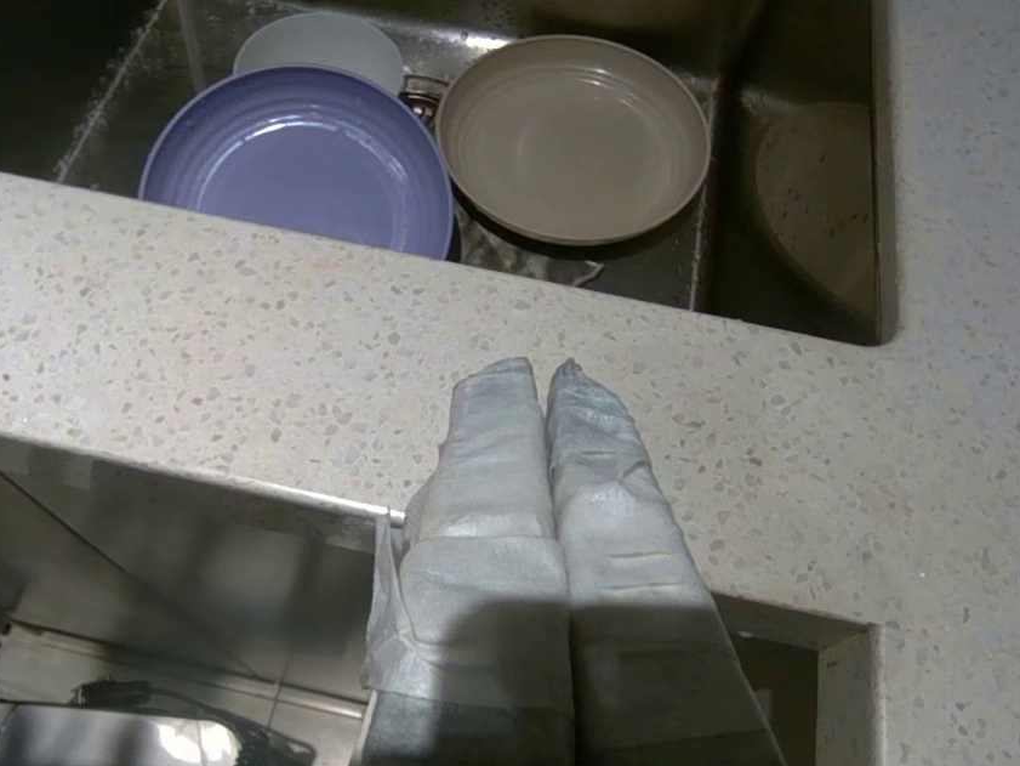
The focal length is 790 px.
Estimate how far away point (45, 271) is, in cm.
27.1
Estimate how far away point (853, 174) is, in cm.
34.2
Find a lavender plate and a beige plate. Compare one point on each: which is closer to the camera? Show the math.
Lavender plate: at (298, 153), depth ≈ 51.3 cm
Beige plate: at (574, 137), depth ≈ 58.5 cm
Compare the depths: 51.3 < 58.5
Answer: lavender plate
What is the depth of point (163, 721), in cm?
76.6
